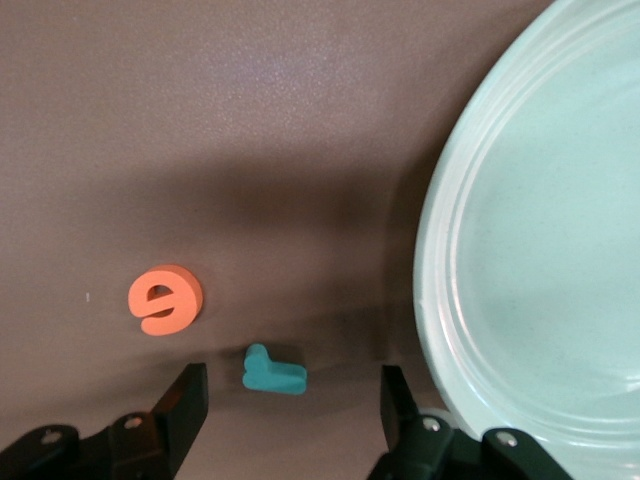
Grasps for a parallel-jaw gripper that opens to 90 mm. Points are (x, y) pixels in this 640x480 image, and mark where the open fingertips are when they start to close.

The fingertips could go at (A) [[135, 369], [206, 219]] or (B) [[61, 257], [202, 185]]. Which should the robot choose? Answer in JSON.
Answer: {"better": "A", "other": "misses"}

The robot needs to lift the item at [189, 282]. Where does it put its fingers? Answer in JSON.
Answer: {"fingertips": [[121, 253], [216, 336]]}

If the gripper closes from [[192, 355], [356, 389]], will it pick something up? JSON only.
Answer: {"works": true}

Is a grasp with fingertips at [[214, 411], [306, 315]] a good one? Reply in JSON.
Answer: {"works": true}

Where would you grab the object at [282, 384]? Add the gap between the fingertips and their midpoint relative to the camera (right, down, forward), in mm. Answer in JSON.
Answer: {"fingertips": [[253, 402], [292, 341]], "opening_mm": 33, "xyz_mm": [-20, 53, 156]}

